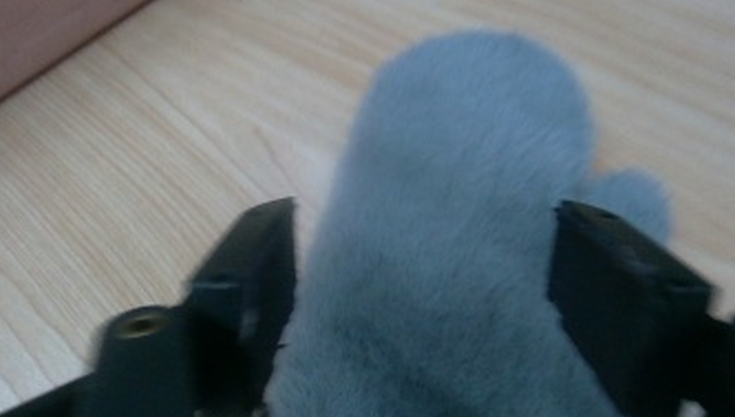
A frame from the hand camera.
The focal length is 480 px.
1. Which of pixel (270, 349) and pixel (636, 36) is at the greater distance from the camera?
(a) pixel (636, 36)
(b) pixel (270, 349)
a
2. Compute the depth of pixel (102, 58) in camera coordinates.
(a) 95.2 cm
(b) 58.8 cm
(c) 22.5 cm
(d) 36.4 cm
c
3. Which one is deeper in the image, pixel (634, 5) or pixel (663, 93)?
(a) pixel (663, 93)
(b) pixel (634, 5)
b
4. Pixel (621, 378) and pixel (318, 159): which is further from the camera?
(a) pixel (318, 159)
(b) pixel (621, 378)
a
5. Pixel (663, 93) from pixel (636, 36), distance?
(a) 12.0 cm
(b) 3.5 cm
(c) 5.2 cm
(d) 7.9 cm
b
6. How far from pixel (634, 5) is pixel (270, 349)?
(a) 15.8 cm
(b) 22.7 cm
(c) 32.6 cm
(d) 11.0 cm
b
